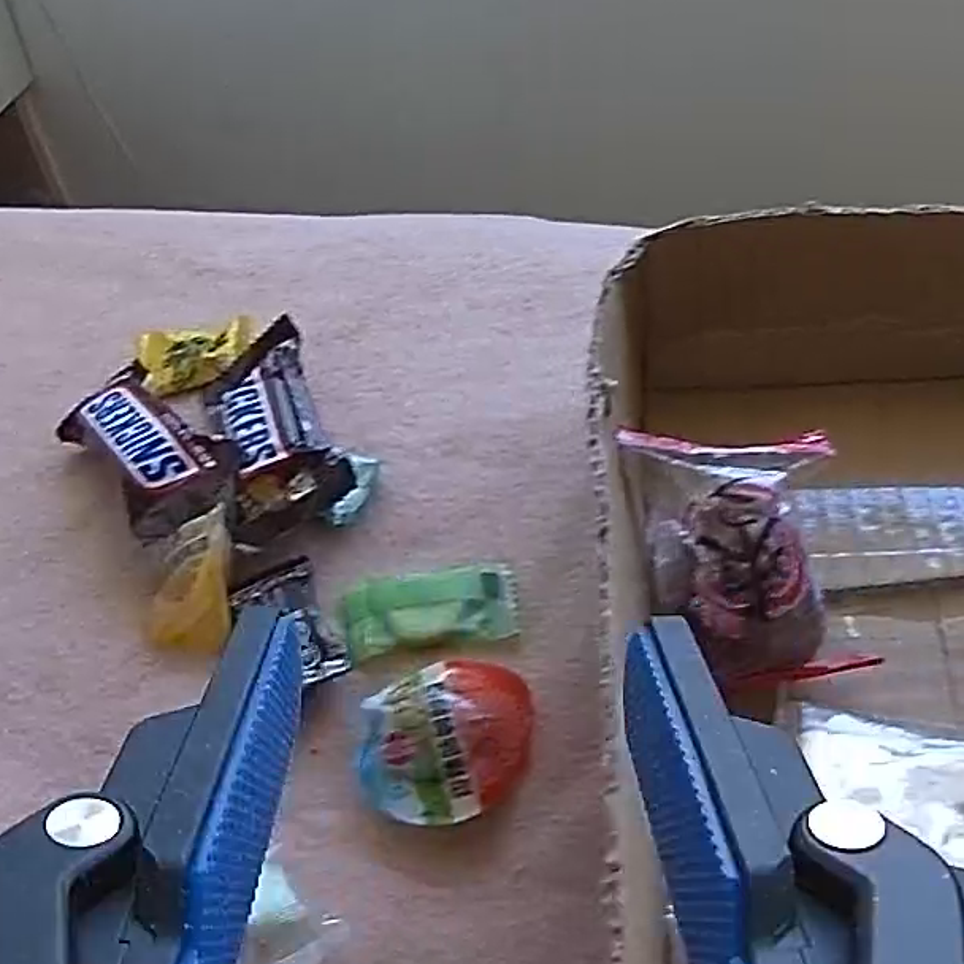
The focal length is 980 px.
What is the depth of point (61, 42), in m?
0.806
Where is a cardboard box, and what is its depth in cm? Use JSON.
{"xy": [614, 405], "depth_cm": 23.2}
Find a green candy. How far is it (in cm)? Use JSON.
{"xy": [430, 606], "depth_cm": 25.5}
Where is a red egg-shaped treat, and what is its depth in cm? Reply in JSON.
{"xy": [447, 739], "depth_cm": 21.7}
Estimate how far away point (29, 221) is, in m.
0.431
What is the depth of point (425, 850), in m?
0.213
